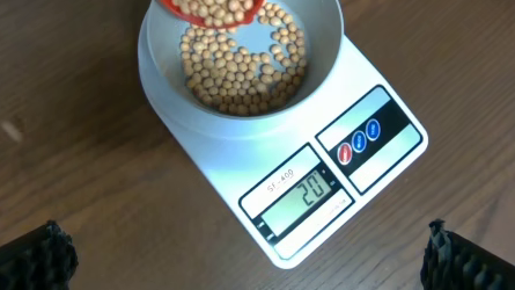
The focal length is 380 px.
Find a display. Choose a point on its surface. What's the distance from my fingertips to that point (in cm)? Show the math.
Where the fingertips would meet: at (248, 252), depth: about 9.5 cm
Display: at (311, 188), depth: about 27.1 cm
Ahead = object depth - fingertip depth = 27.1 - 9.5 = 17.6 cm
Right of the fingertips: about 4.4 cm
Down from the fingertips: about 1.6 cm
Straight-line distance = sqrt(ahead^2 + right^2 + down^2) = sqrt(17.6^2 + 4.4^2 + 1.6^2) = 18.2 cm
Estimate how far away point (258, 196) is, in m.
0.27
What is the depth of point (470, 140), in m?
0.30
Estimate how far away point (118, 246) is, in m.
0.27
